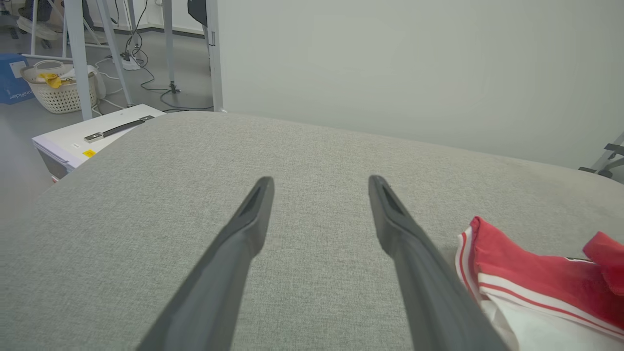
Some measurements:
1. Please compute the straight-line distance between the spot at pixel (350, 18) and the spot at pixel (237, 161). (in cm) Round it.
40
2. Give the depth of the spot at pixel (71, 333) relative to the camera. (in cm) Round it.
14
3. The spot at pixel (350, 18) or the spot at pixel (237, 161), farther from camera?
spot at pixel (350, 18)
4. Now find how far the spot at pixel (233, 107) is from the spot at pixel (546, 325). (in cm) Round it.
67
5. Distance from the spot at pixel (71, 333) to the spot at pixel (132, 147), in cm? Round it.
23
